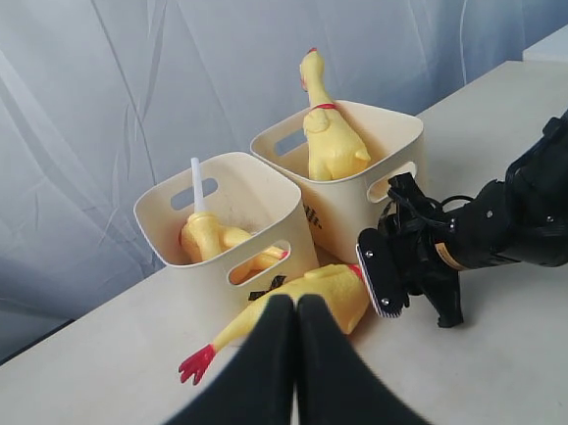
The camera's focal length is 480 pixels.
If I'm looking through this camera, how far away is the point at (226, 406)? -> 7.1 cm.
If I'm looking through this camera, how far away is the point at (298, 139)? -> 81.9 cm.
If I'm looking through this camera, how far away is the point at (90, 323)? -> 73.2 cm.
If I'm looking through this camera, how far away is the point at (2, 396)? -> 65.8 cm.
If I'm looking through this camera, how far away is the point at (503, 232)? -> 37.8 cm.
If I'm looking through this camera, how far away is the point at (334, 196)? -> 57.9 cm.
